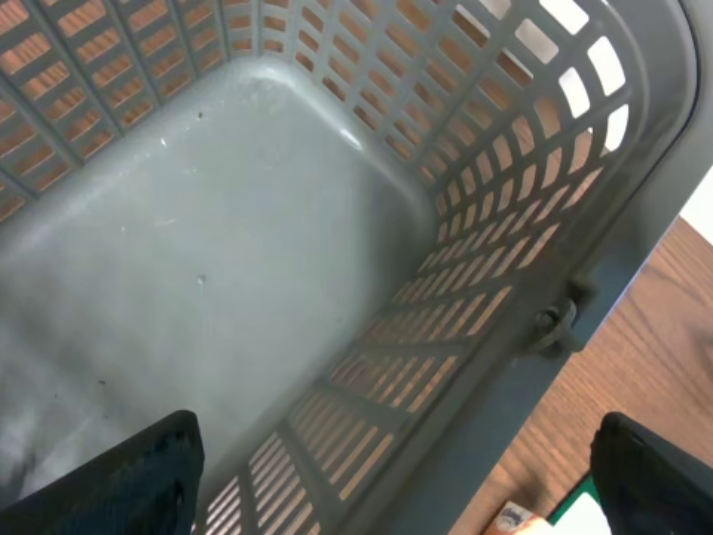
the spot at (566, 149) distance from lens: 25.5 cm.
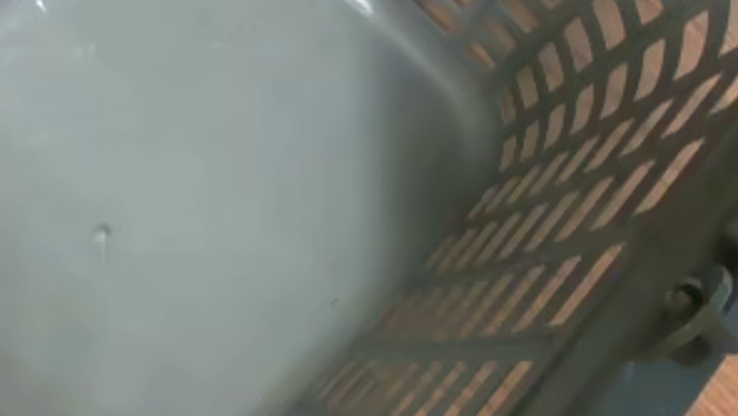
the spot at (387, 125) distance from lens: 40.8 cm.
